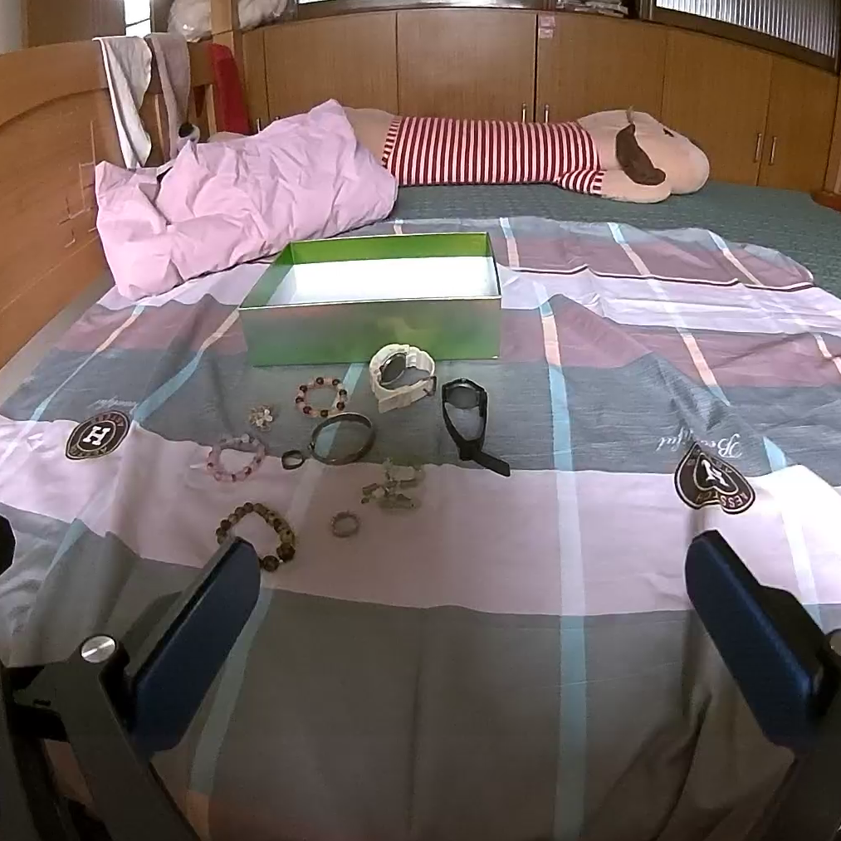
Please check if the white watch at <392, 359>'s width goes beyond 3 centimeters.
Yes.
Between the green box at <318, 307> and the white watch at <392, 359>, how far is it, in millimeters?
Around 92 millimeters.
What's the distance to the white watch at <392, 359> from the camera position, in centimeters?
Around 48.9 centimeters.
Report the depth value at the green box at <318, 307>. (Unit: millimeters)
Around 488 millimeters.
